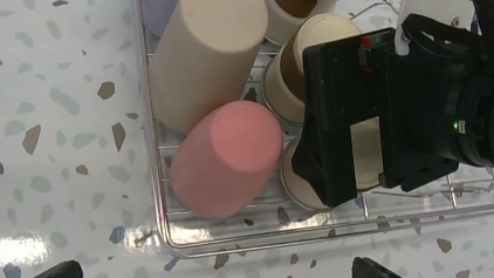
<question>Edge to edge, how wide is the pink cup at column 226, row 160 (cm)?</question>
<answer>I'd say 6.6 centimeters.</answer>
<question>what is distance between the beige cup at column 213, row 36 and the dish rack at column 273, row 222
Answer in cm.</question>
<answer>~20.5 centimeters</answer>
